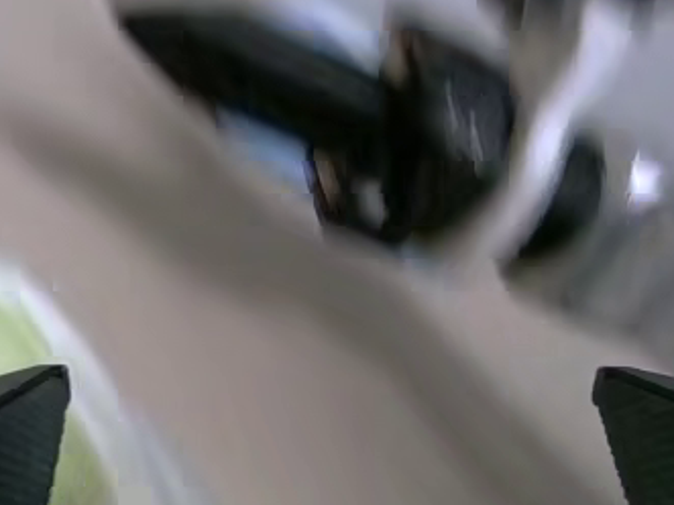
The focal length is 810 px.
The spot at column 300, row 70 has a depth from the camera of 211 mm.
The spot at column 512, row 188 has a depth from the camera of 231 mm.
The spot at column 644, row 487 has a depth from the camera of 96 mm.
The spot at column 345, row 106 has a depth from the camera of 215 mm.
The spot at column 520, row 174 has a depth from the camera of 231 mm.
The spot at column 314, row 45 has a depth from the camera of 217 mm.
